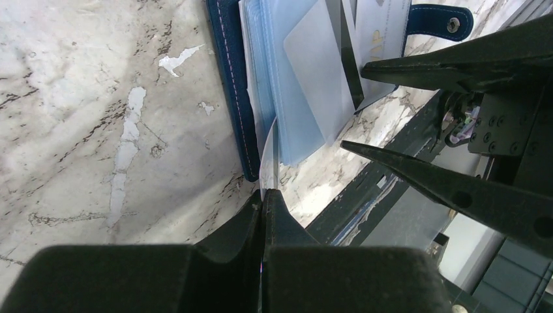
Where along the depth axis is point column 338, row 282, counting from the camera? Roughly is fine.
3 cm.

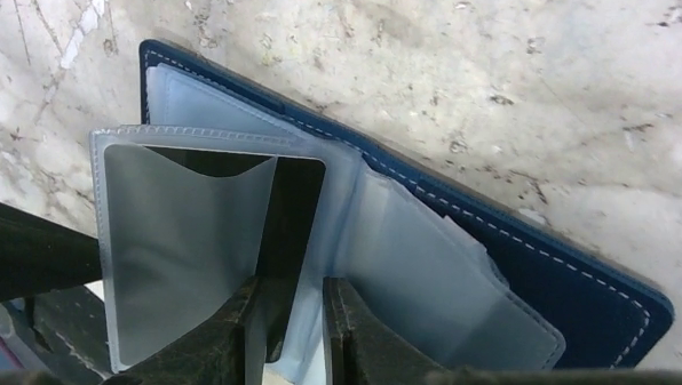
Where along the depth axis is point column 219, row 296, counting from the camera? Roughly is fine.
15 cm.

